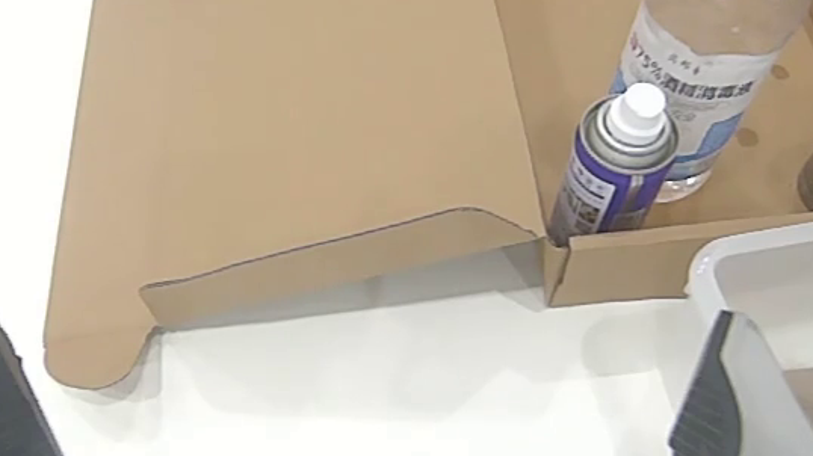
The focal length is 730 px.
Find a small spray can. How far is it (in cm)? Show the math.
Pixel: (627, 138)
Opposite edges: (572, 155), (662, 182)
Span in pixels = sqrt((662 - 572)^2 + (182 - 155)^2) = 94 px
Actual span: about 4.1 cm
Depth = focal length * actual span / span in pixels = 730 * 4.1 / 94 = 31.8 cm
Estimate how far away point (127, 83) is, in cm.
46.9
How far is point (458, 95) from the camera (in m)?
0.38
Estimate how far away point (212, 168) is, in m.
0.42
